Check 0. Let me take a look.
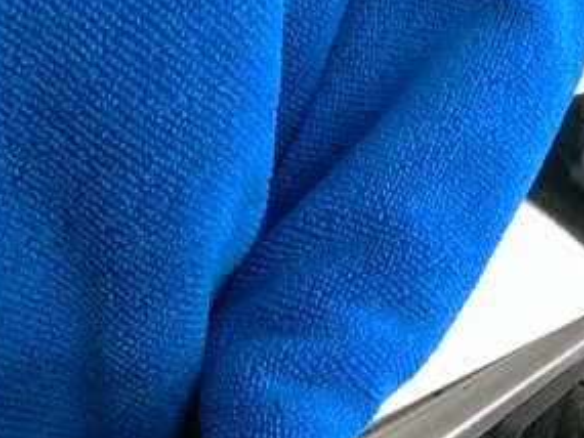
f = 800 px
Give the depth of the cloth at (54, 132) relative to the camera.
9.3 cm
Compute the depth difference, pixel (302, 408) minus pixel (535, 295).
-23.0 cm
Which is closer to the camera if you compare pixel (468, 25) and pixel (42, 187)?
pixel (42, 187)
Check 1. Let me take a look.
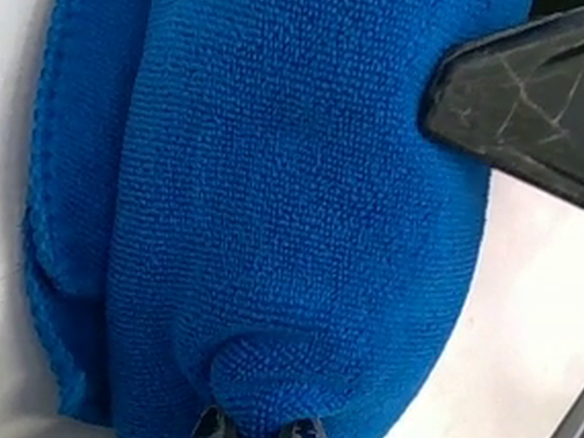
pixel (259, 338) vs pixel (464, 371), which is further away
pixel (464, 371)
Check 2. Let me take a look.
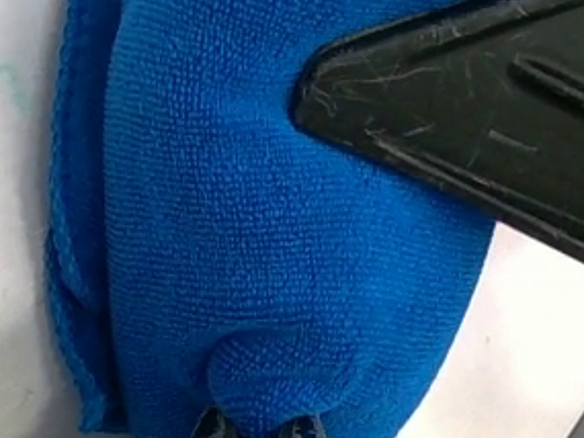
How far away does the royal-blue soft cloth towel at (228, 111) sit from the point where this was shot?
13.2 cm
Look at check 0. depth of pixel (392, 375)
12.3 cm
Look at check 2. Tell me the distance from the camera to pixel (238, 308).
13.3 cm
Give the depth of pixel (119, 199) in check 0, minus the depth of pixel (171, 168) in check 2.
-3.4 cm
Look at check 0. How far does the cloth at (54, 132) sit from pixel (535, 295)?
28.6 cm
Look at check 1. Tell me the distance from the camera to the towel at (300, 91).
13.0 cm
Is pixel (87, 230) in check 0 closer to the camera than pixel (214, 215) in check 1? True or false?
true
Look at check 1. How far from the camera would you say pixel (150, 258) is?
14.1 cm
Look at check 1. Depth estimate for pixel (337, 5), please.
12.7 cm
